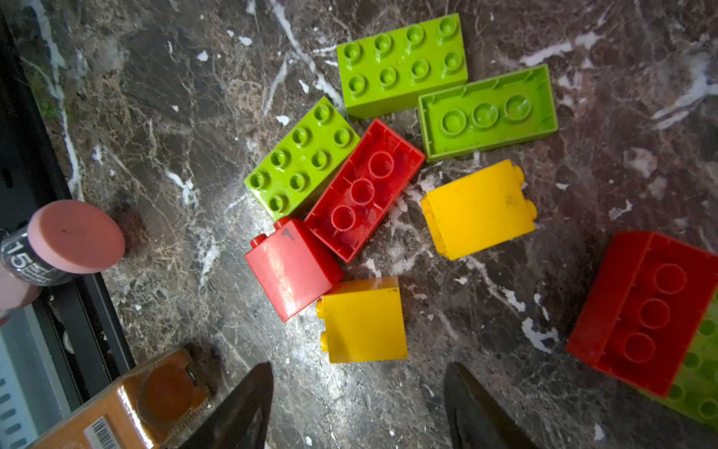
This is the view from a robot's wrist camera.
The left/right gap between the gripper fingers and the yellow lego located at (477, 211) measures six centimetres to the right.
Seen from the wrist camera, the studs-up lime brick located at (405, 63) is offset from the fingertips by three centimetres to the right.
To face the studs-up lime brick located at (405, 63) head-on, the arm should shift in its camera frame up.
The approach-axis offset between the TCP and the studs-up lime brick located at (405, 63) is nine centimetres.
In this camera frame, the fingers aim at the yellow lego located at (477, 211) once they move up.
